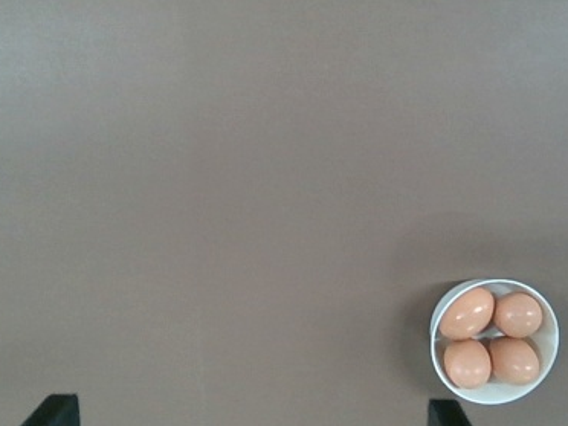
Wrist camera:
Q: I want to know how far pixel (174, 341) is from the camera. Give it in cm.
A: 57.4
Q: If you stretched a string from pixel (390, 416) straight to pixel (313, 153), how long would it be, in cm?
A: 27.2
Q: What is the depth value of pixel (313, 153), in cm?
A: 54.9
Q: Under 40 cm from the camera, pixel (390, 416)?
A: No
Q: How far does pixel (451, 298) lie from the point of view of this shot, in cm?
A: 53.9
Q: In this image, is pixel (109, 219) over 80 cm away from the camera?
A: No
